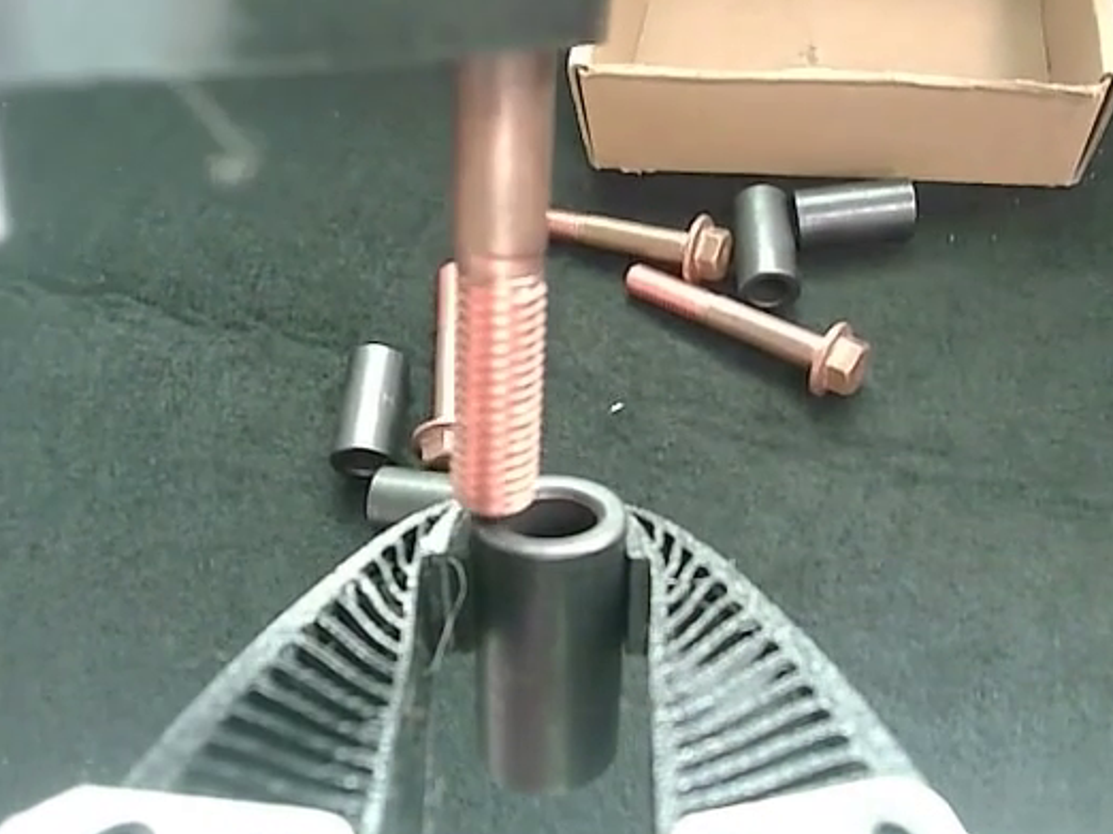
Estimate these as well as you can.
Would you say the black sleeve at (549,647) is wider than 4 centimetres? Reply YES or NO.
NO

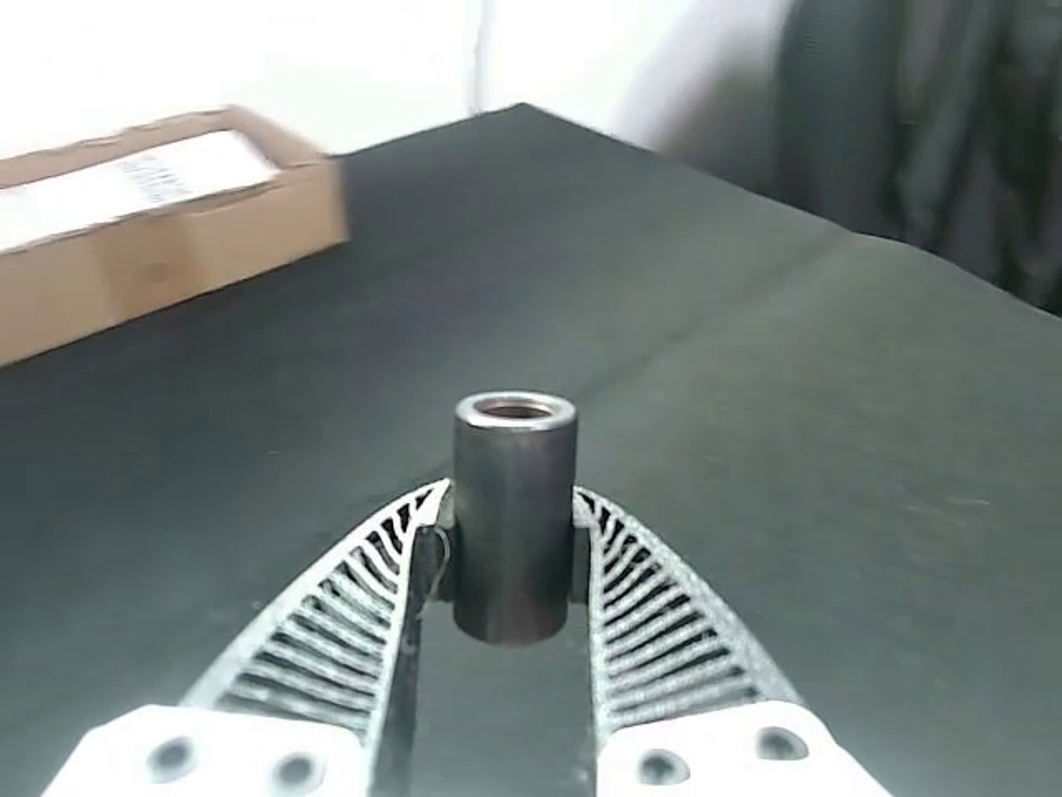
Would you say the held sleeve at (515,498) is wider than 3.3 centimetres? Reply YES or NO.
NO

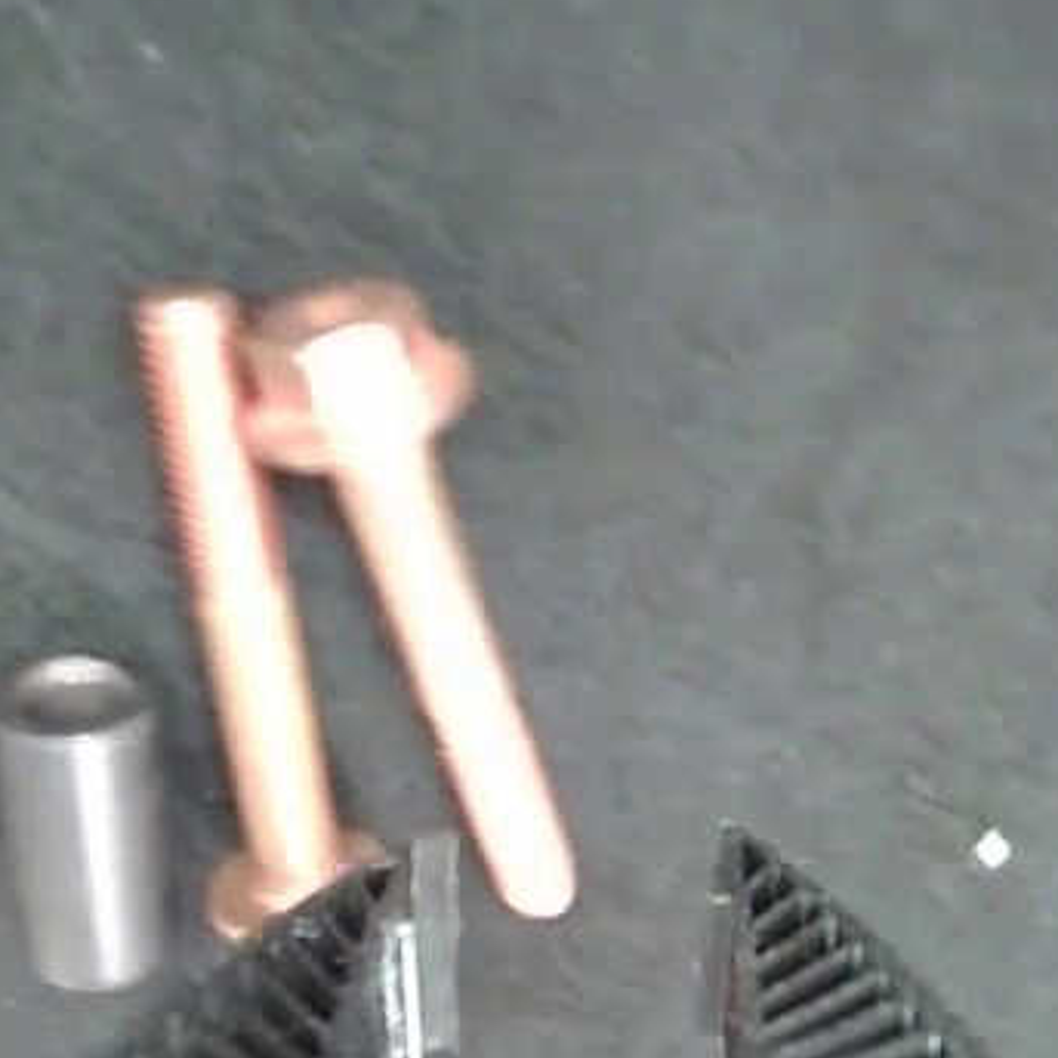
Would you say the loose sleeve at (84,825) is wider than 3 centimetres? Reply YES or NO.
NO

